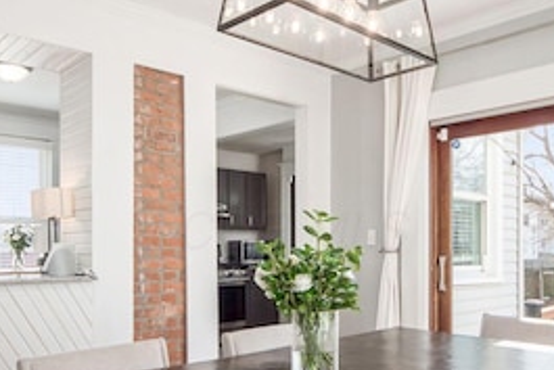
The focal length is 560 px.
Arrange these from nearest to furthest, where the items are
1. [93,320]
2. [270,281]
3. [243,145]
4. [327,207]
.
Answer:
[270,281]
[93,320]
[327,207]
[243,145]

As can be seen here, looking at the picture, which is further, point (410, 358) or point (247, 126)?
point (247, 126)

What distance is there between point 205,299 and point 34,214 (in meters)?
1.22

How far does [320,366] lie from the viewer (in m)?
1.52

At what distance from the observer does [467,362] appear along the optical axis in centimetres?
206

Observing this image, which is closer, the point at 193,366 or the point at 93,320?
the point at 193,366

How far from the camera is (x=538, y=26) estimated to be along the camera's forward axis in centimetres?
355

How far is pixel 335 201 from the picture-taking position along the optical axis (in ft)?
15.5

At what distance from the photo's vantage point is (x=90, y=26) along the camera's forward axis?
3367 mm

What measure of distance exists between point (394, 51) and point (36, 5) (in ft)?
6.54

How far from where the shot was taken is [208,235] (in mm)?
3801

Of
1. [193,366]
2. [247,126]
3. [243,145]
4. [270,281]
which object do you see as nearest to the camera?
[270,281]

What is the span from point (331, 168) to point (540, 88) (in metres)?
1.77

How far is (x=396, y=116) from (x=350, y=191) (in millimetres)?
736

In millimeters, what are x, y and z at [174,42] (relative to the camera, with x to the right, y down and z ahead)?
(-667, -910, 3756)

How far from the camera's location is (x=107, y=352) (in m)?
1.93

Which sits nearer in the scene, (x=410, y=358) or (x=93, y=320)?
(x=410, y=358)

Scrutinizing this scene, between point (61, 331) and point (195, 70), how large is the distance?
1.88 m

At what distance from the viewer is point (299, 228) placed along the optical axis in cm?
476

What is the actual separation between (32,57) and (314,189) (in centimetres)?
229

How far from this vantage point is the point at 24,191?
6.09 meters

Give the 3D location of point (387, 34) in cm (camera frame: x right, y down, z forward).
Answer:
(43, -57, 221)

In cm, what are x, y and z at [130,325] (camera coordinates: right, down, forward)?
(-89, 86, 335)
